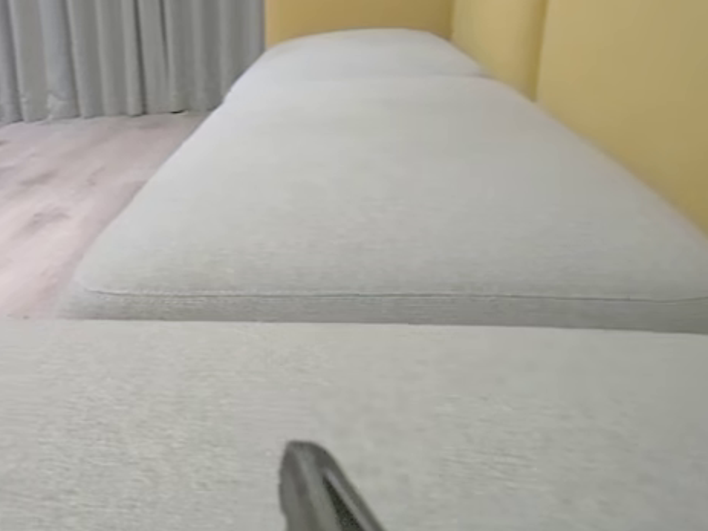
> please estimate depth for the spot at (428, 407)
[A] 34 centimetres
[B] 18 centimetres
A
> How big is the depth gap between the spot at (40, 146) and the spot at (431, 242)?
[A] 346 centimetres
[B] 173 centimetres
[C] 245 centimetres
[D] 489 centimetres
C
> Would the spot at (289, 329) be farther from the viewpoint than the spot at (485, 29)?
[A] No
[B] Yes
A
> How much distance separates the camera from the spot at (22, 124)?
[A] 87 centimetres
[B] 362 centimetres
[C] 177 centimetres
B
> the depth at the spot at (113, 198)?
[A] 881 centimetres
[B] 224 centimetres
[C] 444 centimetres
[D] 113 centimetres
B
